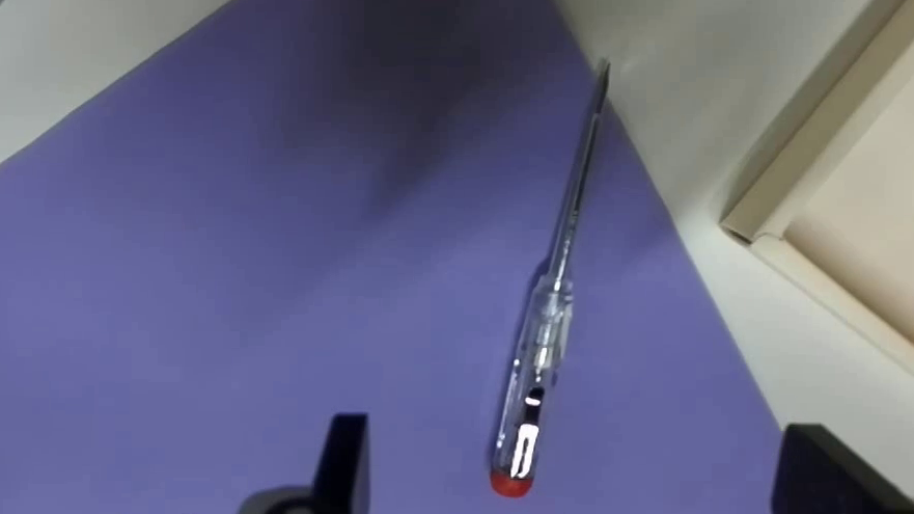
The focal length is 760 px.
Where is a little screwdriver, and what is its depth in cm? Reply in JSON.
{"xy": [537, 367], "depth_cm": 25.5}
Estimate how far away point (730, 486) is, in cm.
27.9
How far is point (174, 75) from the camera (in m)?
0.23
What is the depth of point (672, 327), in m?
0.26
